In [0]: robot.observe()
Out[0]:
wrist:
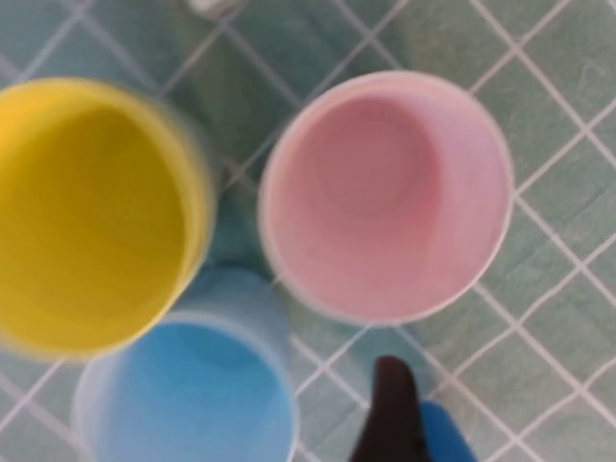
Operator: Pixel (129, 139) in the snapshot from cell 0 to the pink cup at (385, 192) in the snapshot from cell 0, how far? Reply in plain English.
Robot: It's about 11.6 cm.
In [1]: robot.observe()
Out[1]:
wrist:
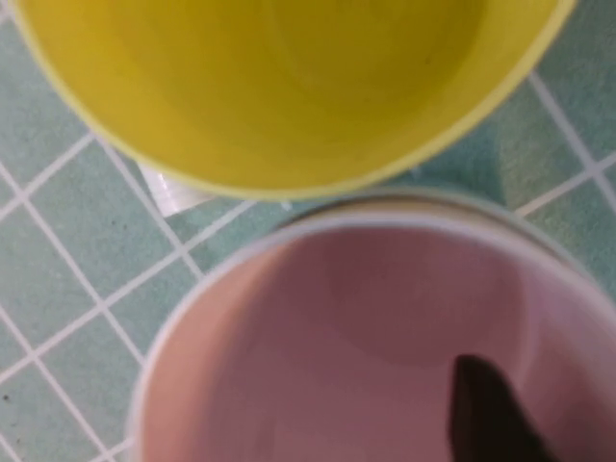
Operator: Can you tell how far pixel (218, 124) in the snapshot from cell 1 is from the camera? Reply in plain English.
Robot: 10.8 cm or so.
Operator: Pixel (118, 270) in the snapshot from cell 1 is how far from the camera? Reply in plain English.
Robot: Pixel (118, 270) in the snapshot from cell 1 sits about 21.9 cm away.
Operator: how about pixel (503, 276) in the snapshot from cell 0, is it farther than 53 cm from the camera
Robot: nope
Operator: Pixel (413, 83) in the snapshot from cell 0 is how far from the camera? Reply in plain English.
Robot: 21.6 cm from the camera.
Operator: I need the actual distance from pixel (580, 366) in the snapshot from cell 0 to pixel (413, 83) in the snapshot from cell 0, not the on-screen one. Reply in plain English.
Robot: That's roughly 18.0 cm.
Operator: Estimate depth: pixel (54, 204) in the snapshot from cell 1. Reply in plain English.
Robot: Estimated at 21.8 cm.
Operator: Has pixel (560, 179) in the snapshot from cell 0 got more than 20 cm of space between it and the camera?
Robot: yep
